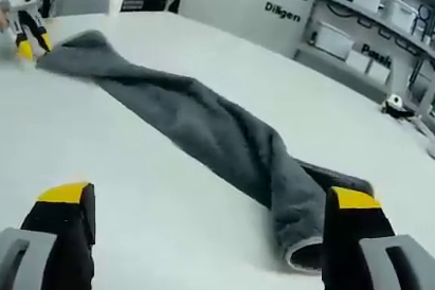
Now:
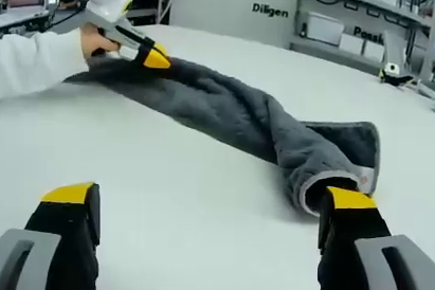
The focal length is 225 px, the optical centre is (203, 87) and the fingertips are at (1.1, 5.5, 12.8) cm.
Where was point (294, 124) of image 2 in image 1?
[295, 171]
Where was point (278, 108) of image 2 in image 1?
[282, 150]
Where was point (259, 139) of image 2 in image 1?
[257, 179]
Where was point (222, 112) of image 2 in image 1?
[223, 142]
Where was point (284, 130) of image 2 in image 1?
[284, 179]
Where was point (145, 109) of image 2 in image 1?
[142, 122]
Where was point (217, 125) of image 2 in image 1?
[215, 156]
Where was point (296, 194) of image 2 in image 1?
[284, 252]
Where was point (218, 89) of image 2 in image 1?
[222, 113]
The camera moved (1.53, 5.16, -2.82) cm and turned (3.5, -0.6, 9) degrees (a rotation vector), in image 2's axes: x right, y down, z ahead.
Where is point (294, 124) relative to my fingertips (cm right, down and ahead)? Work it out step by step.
Match in image 1: (295, 171)
Lens distortion: too large to triangulate
Depth by eye ≈ 27.2 cm
Right of the camera ≈ 11.9 cm
Down from the camera ≈ 4.8 cm
Offset = (right, down, depth) - fingertips = (11.9, 4.8, 27.2) - (1.1, 5.5, 12.8) = (10.8, -0.7, 14.4) cm
Between the fingers? no
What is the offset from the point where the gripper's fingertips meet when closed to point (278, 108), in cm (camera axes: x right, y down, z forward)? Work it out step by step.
Match in image 1: (282, 150)
Lens distortion: small
With the camera's turn undone = (282, 150) rotated by (-3.5, 0.6, -9) degrees = (296, 152)
Disparity in y = 152 - 108 = 44 px
Pixels from centre = 152 - 87 = 65 px
Depth = (focal length × move down - pixels from centre × move ahead) / disparity = (225 × 5.16 - 65 × (-2.82)) / 44 = (1161 - (-183.3)) / 44 = 1344.3 / 44 = 30.6 cm
Right of the camera ≈ 10.7 cm
Down from the camera ≈ 3.0 cm
Offset = (right, down, depth) - fingertips = (10.7, 3.0, 30.6) - (1.1, 5.5, 12.8) = (9.6, -2.5, 17.8) cm
Between the fingers? no
